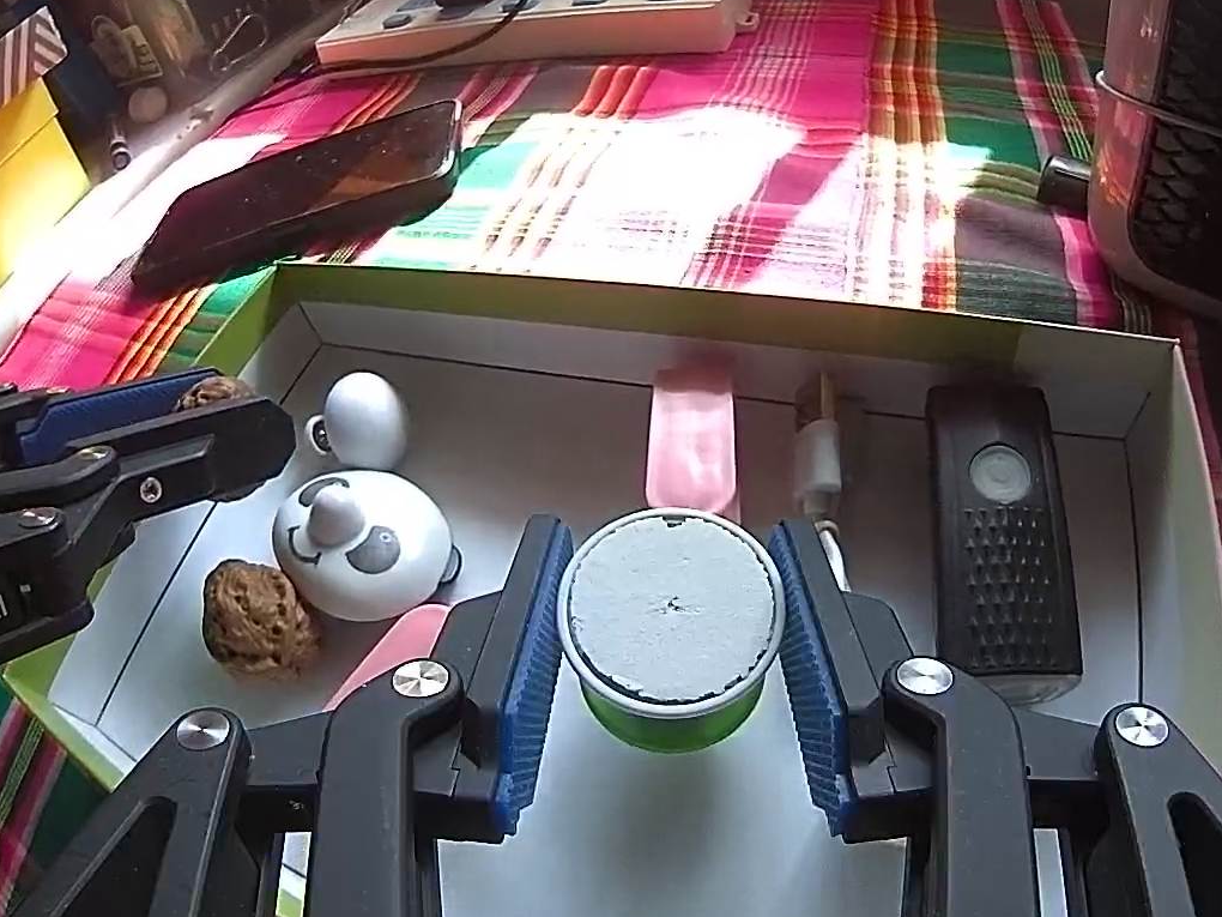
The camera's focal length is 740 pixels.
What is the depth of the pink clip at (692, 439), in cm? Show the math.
True size ≈ 1.8 cm
Opposite edges: (648, 439), (736, 439)
Size in pixels = 736 − 648 = 88 px
Depth = focal length × true size ÷ size in pixels = 740 × 1.8 ÷ 88 = 15.1 cm
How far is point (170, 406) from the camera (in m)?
0.15
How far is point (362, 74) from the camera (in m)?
0.40
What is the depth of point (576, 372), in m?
0.19
